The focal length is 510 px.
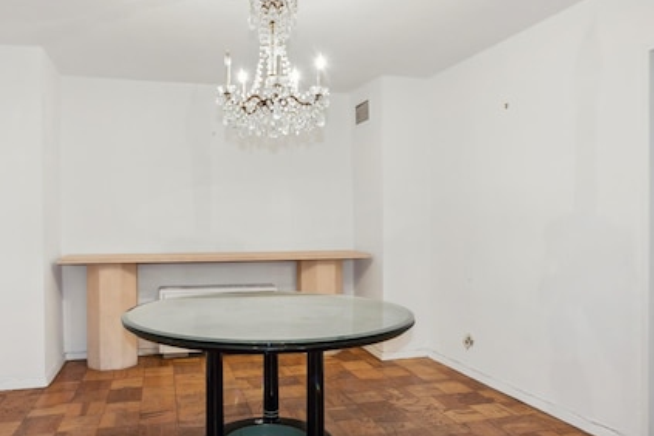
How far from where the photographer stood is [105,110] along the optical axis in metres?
4.31

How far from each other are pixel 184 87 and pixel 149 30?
134cm

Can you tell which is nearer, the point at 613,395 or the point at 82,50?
the point at 613,395

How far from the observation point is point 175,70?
4.11m

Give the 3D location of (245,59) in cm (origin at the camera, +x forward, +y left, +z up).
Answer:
(377, 62, 118)

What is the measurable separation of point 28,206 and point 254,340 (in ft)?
8.23

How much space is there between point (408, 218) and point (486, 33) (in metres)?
1.61

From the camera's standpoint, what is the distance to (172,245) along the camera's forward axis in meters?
4.48

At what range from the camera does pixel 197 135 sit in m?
4.57

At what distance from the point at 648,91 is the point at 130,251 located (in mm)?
3832

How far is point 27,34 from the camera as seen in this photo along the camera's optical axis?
10.5 feet

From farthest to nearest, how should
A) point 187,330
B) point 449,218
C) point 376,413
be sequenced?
point 449,218, point 376,413, point 187,330

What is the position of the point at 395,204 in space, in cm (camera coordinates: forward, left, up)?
(441, -57, 11)

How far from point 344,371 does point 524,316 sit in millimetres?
1400

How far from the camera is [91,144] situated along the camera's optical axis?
14.0 feet

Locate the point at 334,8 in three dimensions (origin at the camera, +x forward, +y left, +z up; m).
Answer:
(2.97, -0.04, 1.21)

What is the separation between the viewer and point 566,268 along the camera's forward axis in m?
3.10

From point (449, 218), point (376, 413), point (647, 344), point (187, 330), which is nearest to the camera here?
point (187, 330)

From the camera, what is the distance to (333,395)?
342 centimetres

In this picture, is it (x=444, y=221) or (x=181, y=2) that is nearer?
(x=181, y=2)

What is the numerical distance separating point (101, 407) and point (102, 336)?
88 centimetres

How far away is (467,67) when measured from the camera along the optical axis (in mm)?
4001

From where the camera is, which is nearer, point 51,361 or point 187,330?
point 187,330
